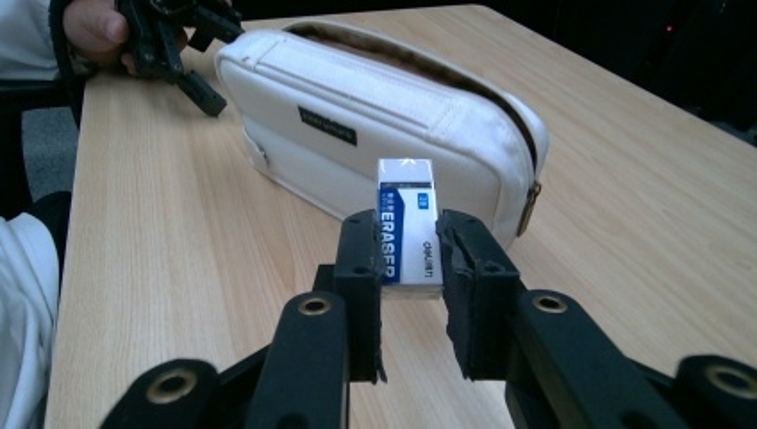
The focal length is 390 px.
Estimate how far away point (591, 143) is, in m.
0.375
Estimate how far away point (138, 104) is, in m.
0.368
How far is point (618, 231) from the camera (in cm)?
29.0
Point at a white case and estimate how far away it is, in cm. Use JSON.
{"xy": [340, 111], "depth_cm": 20.6}
